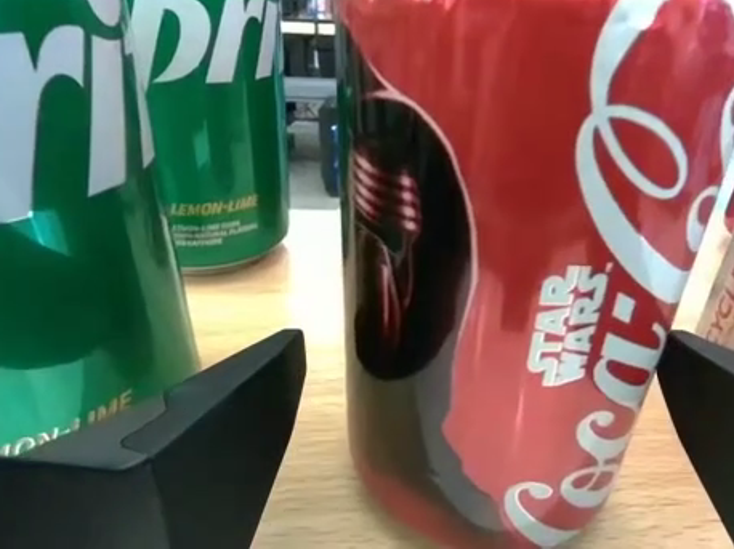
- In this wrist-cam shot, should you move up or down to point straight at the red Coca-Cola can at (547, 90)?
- up
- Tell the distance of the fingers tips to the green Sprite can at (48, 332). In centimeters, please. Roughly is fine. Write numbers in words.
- eight centimetres
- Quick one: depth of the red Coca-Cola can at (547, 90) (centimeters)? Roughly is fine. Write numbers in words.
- six centimetres
